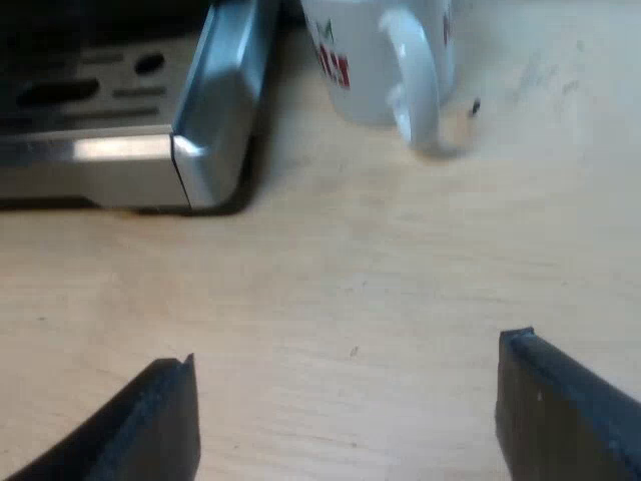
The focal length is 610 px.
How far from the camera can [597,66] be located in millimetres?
366

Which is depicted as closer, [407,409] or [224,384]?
[407,409]

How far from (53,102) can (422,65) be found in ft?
0.754

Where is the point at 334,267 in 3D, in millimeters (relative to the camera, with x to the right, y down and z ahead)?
(3, 8, 329)

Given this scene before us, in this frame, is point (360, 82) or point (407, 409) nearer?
point (407, 409)

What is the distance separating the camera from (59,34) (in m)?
0.400

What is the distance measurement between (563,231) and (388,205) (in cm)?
9.3

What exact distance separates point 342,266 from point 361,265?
0.41 inches

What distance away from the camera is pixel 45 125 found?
35.3 cm

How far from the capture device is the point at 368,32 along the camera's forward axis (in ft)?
1.023

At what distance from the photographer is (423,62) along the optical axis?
11.54 inches

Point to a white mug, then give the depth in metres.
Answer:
(376, 55), 0.325 metres

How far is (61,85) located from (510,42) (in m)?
0.279

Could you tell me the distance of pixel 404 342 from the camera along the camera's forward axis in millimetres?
298

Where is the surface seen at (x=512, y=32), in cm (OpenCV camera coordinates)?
(11.7, -14.1, 39.6)

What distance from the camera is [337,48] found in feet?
1.083

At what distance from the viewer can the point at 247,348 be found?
1.032 feet
